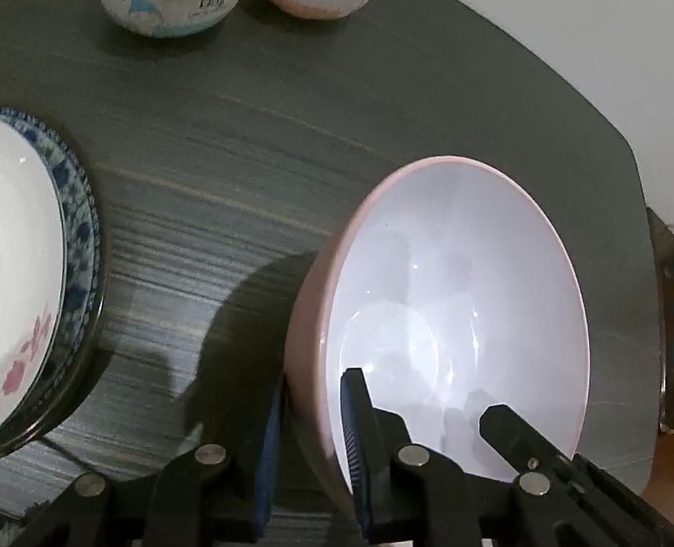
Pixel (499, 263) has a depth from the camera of 18 centimeters.
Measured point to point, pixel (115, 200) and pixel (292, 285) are 11 centimeters apart.
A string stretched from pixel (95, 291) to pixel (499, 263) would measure 19 centimeters.
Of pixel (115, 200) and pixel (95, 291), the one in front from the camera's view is pixel (95, 291).
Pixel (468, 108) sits 33 centimeters from the camera.
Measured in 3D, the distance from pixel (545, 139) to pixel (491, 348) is 30 centimeters.
